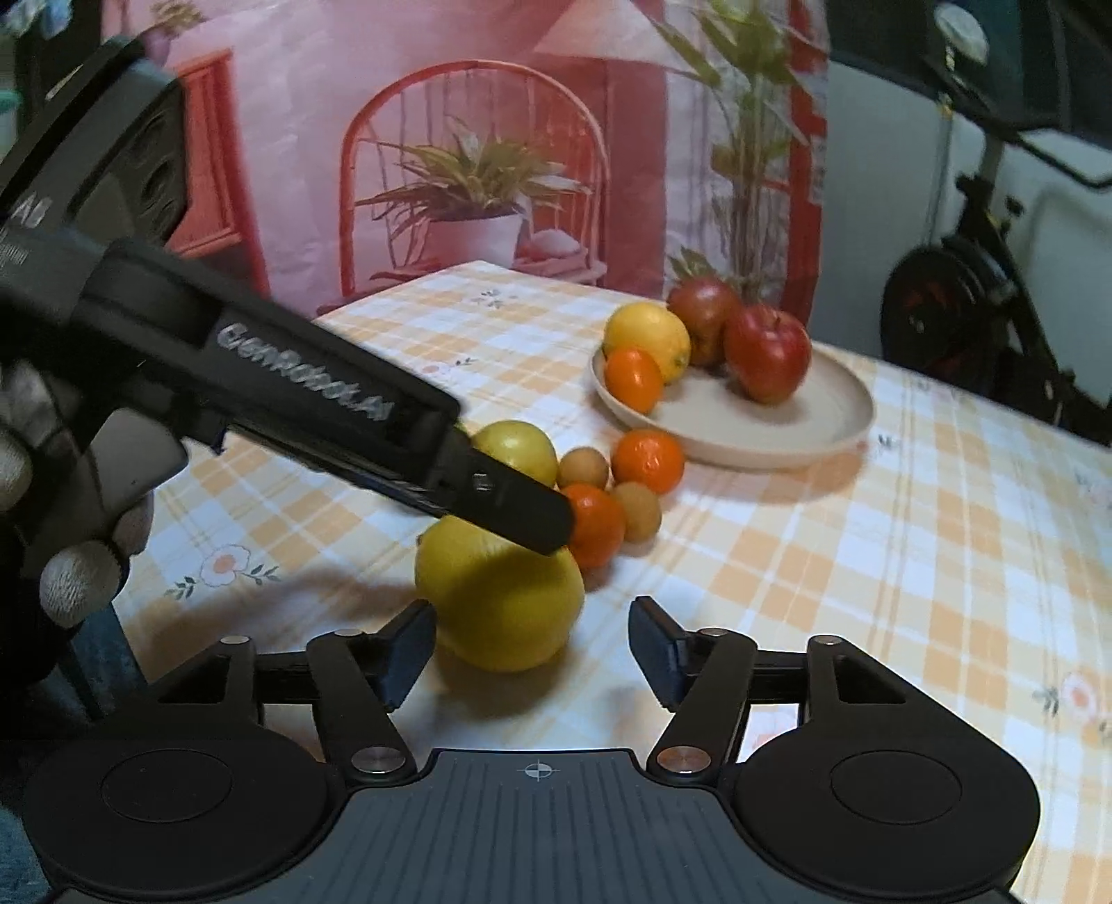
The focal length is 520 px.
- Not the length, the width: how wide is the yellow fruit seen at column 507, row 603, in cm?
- About 5.0 cm, judging by the image.
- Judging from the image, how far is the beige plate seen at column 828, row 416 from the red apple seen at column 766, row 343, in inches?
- It comes to 2.8 in.
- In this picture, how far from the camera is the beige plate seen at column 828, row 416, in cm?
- Estimated at 30.9 cm.
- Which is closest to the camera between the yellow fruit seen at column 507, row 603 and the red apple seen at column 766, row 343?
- Looks like the yellow fruit.
